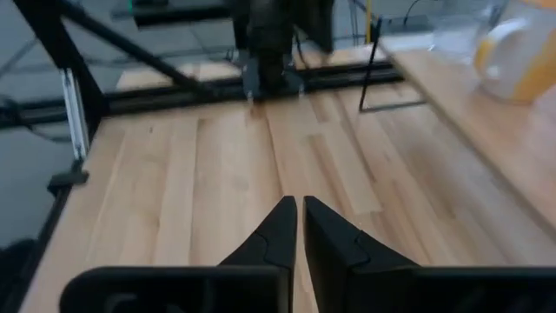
How far left/right must the TCP travel to sit in line with the handle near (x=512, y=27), in mm? Count right as positive.
220
For a student exercise: find the displacement, in the gripper frame, from the fingertips to the mug. I need it in mm. Positive means right and down and forward.
240, -45, 216
Along the approach axis, how far is the handle ahead of the jaws, in mm?
206
